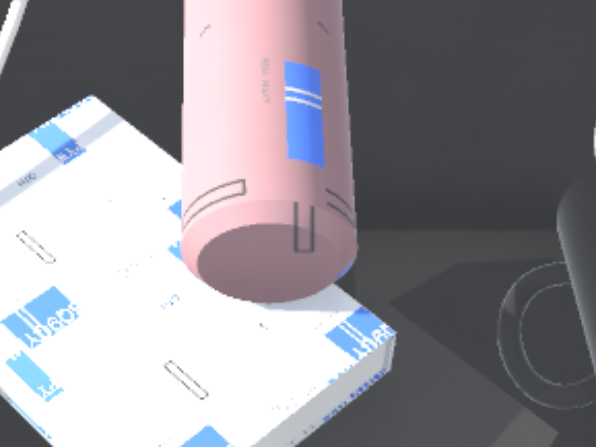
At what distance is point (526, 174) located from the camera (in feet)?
2.84

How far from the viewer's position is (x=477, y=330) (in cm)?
82.8

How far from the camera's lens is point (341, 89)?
65.0 centimetres

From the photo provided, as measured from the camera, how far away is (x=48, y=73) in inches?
31.48

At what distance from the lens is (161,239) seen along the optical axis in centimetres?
66.6

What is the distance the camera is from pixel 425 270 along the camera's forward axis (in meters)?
0.85
